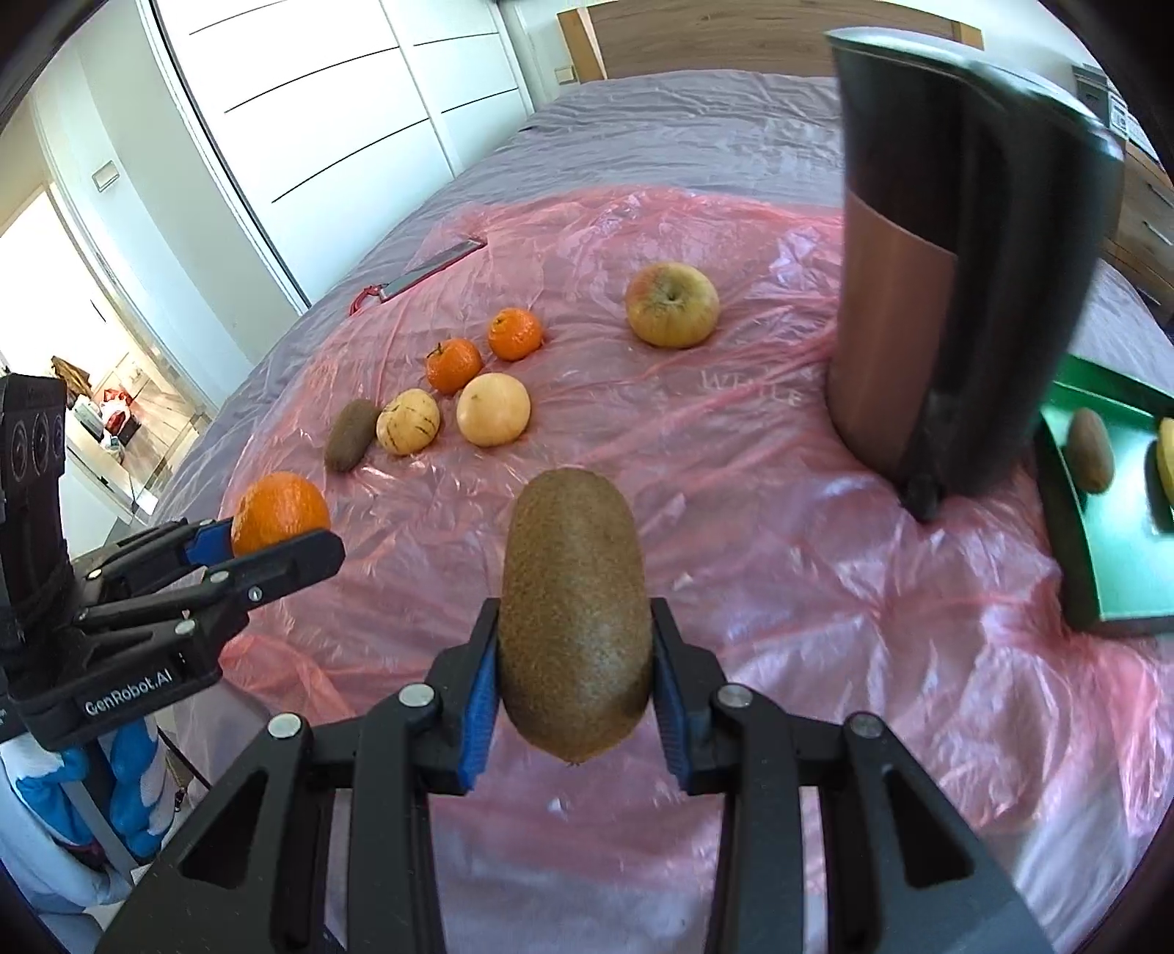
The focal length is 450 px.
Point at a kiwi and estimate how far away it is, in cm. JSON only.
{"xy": [577, 621], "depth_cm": 8.8}
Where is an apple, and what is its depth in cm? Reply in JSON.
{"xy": [670, 303], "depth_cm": 29.0}
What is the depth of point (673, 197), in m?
0.41
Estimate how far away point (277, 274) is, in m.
0.79
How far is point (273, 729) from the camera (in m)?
0.06
